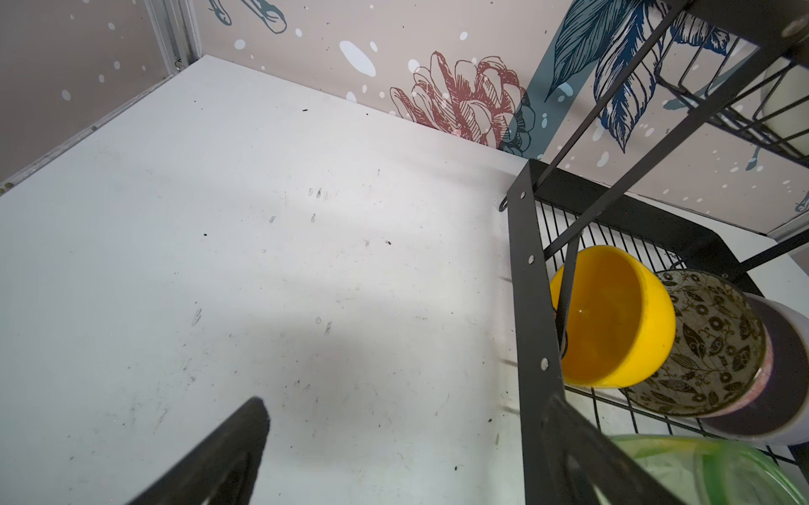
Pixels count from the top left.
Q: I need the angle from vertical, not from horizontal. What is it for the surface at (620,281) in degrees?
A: 26 degrees
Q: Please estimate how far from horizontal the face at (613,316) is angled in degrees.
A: 89 degrees
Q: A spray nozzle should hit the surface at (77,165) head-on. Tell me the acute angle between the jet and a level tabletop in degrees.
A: 90 degrees
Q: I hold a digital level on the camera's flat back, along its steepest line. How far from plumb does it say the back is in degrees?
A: 50 degrees
